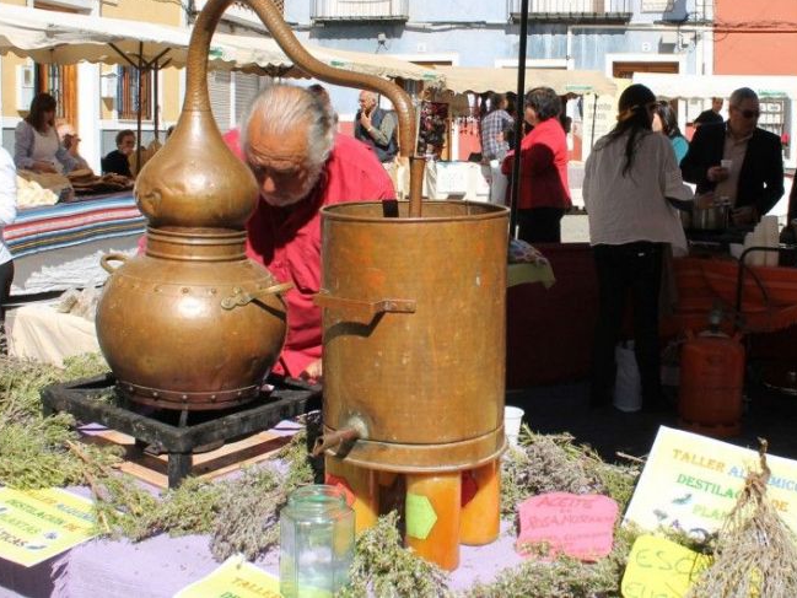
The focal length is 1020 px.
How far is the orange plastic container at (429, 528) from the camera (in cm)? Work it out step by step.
Endpoints: (450, 472), (448, 572)
True span ~ 14.3 cm
Apparent span = sqrt((450 - 448)**2 + (572 - 472)**2) = 100 px
Depth = focal length * true span / apparent span = 1020 * 14.3 / 100 = 145.9 cm
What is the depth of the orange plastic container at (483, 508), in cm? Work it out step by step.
Endpoints: (482, 466), (480, 546)
True span ~ 12.3 cm
Apparent span = sqrt((482 - 480)**2 + (546 - 466)**2) = 80 px
Depth = focal length * true span / apparent span = 1020 * 12.3 / 80 = 156.8 cm
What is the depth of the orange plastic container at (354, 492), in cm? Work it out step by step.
Endpoints: (326, 456), (371, 526)
True span ~ 12.4 cm
Apparent span = sqrt((371 - 326)**2 + (526 - 456)**2) = 83 px
Depth = focal length * true span / apparent span = 1020 * 12.4 / 83 = 152.4 cm
